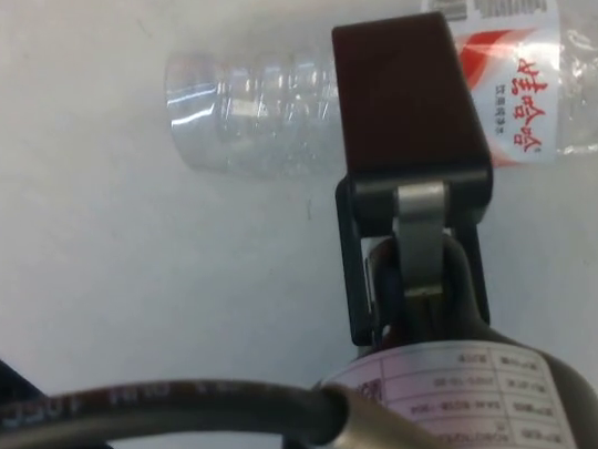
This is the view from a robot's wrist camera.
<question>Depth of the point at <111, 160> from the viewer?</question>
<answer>It's 14.8 inches away.</answer>
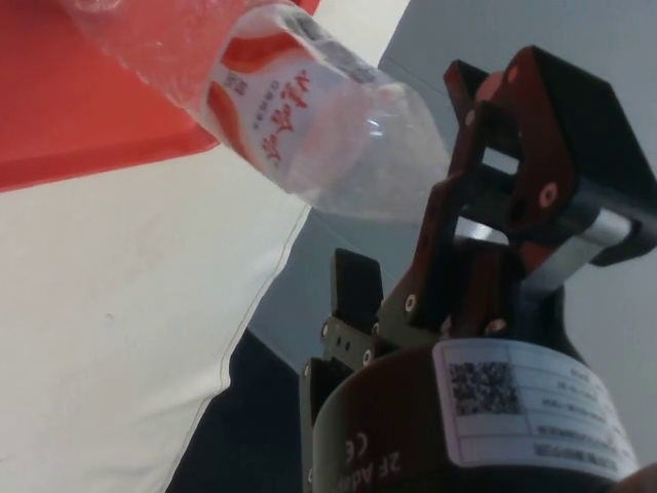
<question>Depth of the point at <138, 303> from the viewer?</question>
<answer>It's 21.9 inches away.</answer>
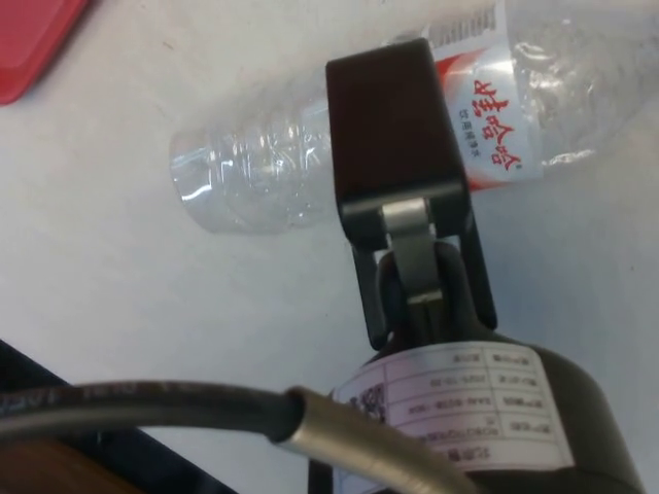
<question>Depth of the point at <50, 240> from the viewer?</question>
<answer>It's 16.2 inches away.</answer>
